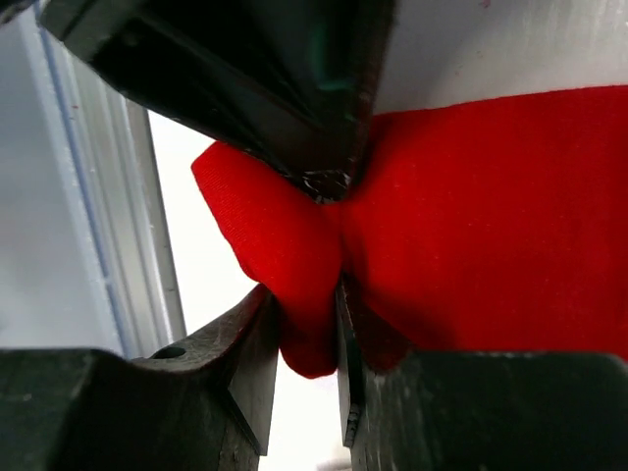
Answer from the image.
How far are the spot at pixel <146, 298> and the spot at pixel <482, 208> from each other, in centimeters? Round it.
Roughly 22 centimeters.

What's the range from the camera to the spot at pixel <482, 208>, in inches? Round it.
4 inches, roughly.

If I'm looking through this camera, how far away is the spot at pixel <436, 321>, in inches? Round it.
Somewhere near 5 inches.

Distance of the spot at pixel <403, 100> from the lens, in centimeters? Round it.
Approximately 12 centimeters.

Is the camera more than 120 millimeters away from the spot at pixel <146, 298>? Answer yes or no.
yes

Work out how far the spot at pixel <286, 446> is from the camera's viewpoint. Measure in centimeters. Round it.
The camera is 22 centimeters from the spot at pixel <286, 446>.

